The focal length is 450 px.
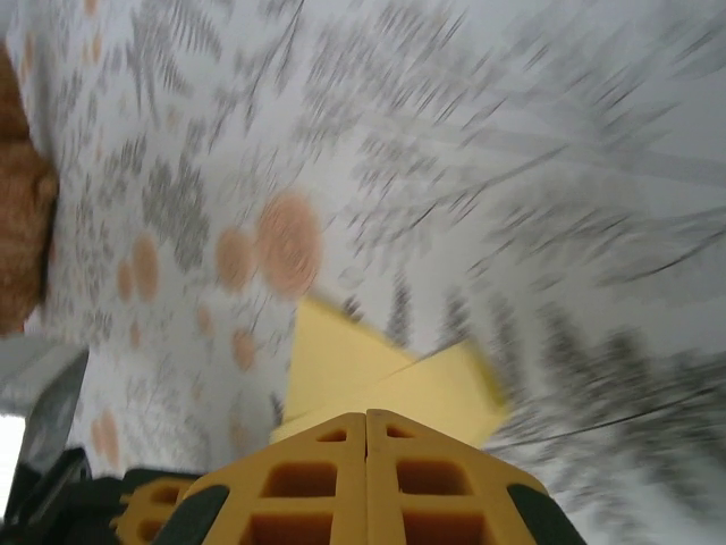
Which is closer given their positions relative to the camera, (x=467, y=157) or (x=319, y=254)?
(x=467, y=157)

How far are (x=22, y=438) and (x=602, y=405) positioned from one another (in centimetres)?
15.3

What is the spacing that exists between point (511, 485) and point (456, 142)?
80 millimetres

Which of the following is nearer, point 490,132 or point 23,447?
point 490,132

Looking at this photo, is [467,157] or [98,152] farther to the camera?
[98,152]

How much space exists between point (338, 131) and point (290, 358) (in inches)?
3.33

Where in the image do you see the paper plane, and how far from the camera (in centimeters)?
[374, 380], 13.6 centimeters

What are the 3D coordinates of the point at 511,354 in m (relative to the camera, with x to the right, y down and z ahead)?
(0.035, 0.020, 0.107)

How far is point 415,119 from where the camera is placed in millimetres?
121

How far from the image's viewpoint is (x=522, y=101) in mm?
100

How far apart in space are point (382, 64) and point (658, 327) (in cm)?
9.7

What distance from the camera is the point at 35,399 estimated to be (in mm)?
126

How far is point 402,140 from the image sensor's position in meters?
0.125

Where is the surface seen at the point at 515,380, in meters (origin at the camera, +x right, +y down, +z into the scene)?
(0.036, 0.026, 0.106)

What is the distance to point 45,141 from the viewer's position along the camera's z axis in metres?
0.432

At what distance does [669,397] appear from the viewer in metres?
0.084

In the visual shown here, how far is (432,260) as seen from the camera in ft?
0.396

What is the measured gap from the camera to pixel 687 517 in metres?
0.084
